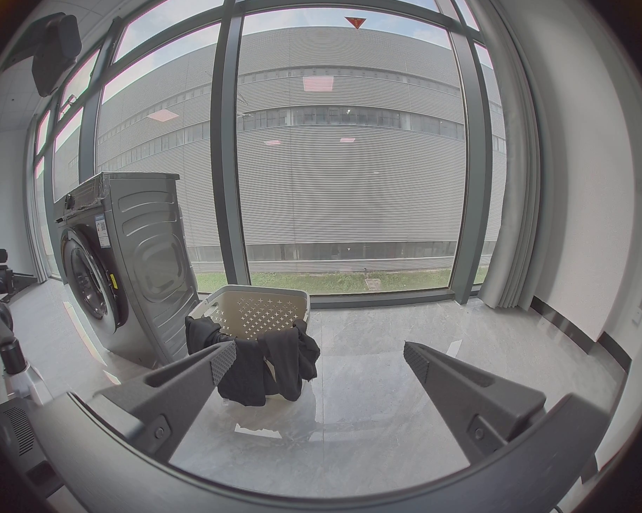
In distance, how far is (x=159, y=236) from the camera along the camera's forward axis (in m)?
0.58

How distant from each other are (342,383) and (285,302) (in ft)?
1.30

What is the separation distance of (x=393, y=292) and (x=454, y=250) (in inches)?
20.44

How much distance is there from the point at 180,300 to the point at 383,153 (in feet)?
4.15

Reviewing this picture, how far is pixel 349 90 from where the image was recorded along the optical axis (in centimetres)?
75.9

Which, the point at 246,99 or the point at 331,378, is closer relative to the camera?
the point at 331,378

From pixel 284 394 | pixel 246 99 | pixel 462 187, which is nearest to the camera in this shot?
pixel 284 394

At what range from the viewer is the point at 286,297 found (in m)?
0.67

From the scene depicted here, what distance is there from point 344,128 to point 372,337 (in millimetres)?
1101

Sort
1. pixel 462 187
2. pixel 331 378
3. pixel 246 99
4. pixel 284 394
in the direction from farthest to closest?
pixel 462 187 > pixel 246 99 > pixel 331 378 > pixel 284 394

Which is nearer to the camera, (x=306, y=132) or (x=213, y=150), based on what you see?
(x=213, y=150)

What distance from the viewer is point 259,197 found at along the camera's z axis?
3.147ft

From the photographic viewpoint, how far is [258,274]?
1.12m

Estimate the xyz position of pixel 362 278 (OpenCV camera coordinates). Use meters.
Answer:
(0.263, 0.141, 1.146)

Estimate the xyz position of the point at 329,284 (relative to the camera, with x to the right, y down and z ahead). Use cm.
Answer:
(5.4, 18.1, 115.6)

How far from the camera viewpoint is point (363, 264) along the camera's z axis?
1.11 m

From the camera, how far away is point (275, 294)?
670 mm

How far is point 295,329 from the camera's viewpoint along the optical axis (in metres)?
0.44

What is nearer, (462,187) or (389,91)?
(389,91)

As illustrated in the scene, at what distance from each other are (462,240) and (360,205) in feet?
2.46

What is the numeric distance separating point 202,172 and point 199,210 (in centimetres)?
23.1

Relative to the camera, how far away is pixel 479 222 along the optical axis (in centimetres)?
87.8

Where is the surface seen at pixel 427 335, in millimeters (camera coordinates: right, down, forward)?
(560, 419, 843)
